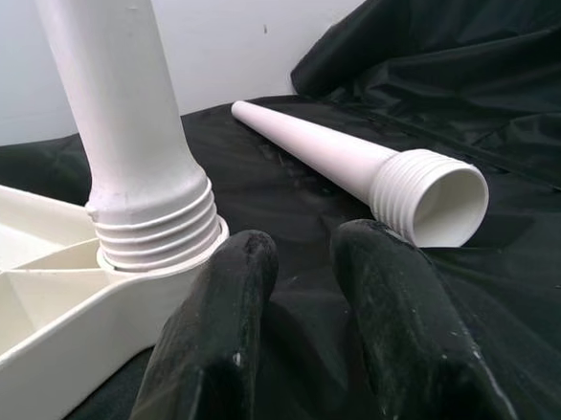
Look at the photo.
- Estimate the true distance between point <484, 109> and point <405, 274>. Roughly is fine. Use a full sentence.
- Point <484, 109> and point <405, 274> are 437 mm apart.
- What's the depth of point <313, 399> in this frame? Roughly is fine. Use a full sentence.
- Relative to the camera, point <313, 399> sits at a depth of 108 mm.
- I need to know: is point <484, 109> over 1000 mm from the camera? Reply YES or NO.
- NO
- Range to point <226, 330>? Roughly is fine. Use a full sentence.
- Point <226, 330> has a depth from the camera of 60 mm.
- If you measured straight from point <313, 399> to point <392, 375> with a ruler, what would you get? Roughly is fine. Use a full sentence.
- In the real scene, point <313, 399> and point <392, 375> are separated by 51 mm, point to point.
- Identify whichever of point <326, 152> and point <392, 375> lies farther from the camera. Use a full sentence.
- When point <326, 152> and point <392, 375> are compared by camera distance, the farther is point <326, 152>.
